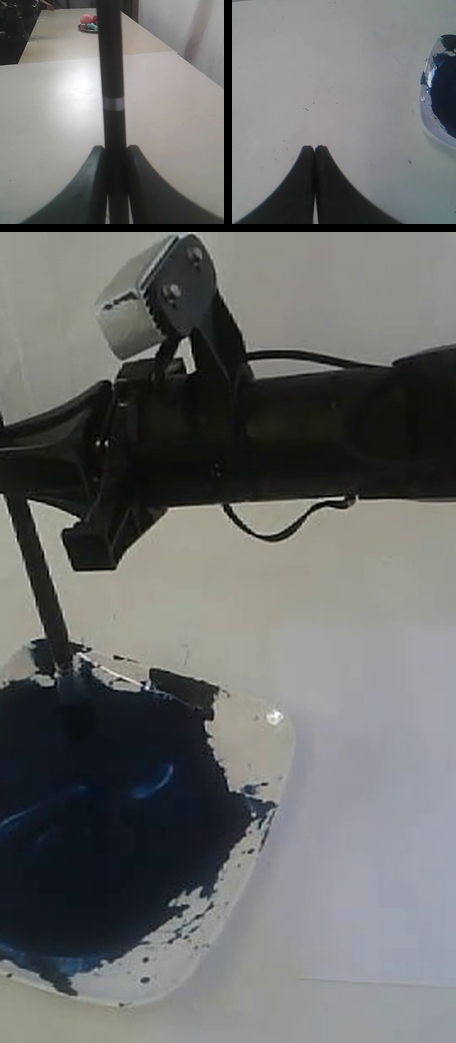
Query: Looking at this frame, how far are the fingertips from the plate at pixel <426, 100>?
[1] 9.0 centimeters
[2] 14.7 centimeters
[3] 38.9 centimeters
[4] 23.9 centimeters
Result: [4]
